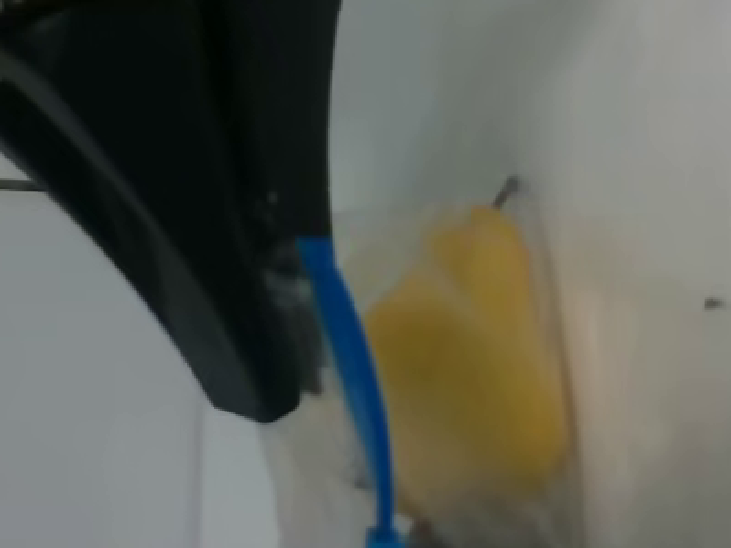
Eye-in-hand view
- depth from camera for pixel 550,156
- 0.288 m
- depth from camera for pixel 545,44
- 0.288 m
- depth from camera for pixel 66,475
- 0.532 m
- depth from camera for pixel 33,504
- 0.524 m
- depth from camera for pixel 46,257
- 0.522 m
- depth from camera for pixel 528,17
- 0.292 m
